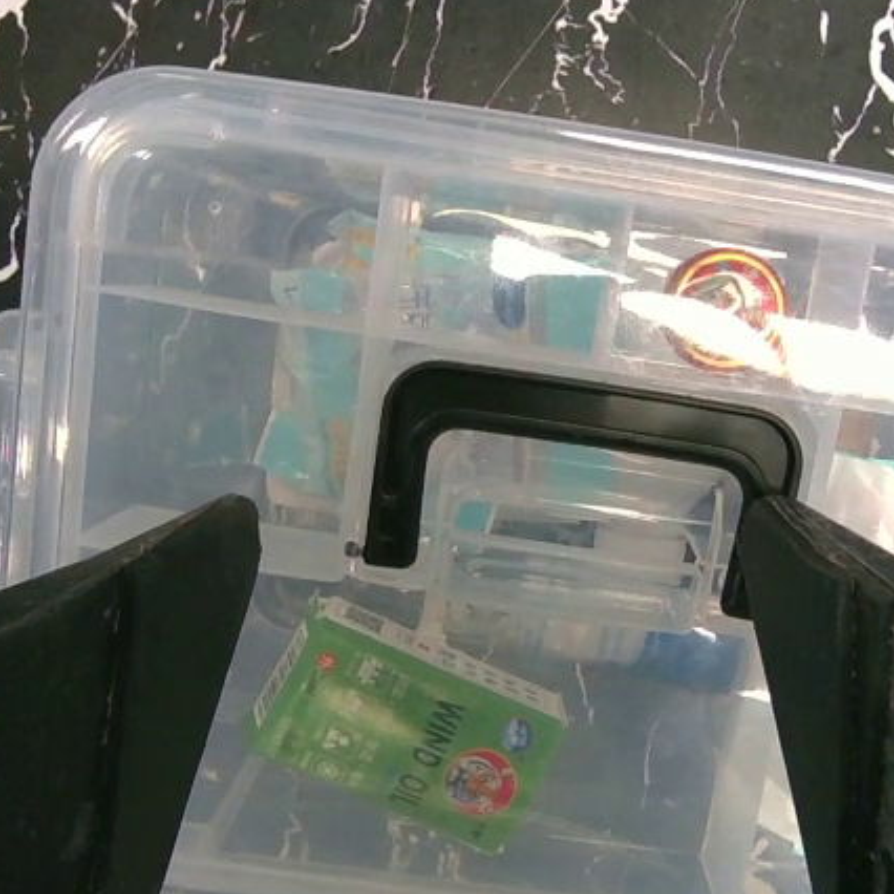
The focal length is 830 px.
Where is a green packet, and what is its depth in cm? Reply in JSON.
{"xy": [372, 710], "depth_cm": 16.6}
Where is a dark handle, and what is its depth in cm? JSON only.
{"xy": [439, 399], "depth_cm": 15.1}
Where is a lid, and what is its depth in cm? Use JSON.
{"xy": [471, 338], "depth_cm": 15.0}
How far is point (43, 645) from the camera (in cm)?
8.3
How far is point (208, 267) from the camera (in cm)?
14.8
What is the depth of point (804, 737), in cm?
11.7
